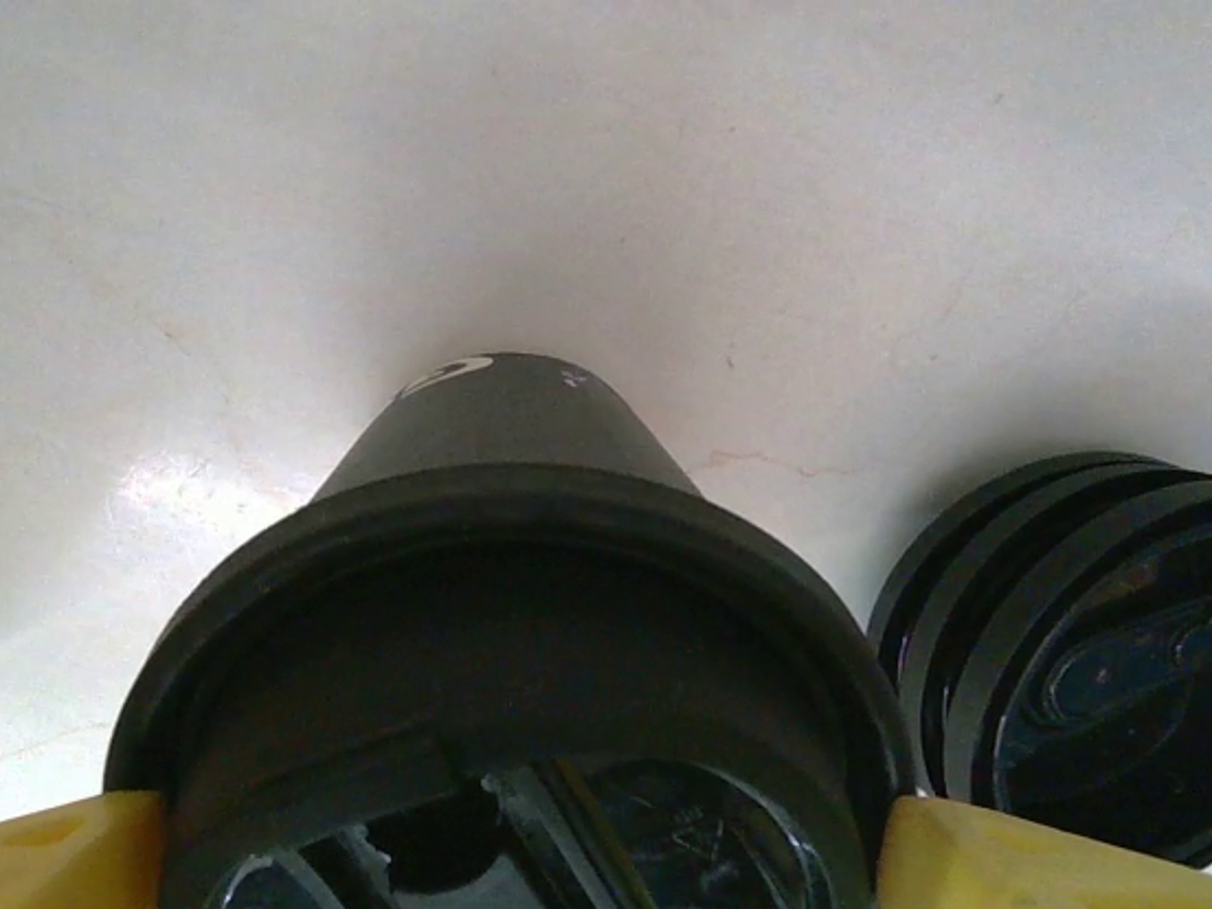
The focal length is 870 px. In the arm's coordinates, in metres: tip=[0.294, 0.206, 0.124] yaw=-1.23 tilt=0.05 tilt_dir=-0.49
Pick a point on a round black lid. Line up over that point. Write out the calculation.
Round black lid: at (512, 745)
Spot straight below the gripper: (532, 835)
Gap right in the picture ≈ -0.002 m
Gap up in the picture ≈ 0.023 m
Picture right, in the arm's axes = (cos(yaw), sin(yaw)) = (cos(-1.23), sin(-1.23)) = (0.334, -0.942)
Picture up, in the arm's axes = (-sin(yaw), cos(yaw)) = (0.942, 0.334)
Move = gap right * picture right + gap up * picture up = -0.002 * (0.334, -0.942) + 0.023 * (0.942, 0.334) = (0.021, 0.010) m
Target = tip + move = (0.294, 0.206) + (0.021, 0.010) = (0.315, 0.216) m
Length of the move = sqrt(0.021^2 + 0.010^2) = 0.023 m
Lined up before moving (within 0.02 m)? 0.023 >= 0.02, so no
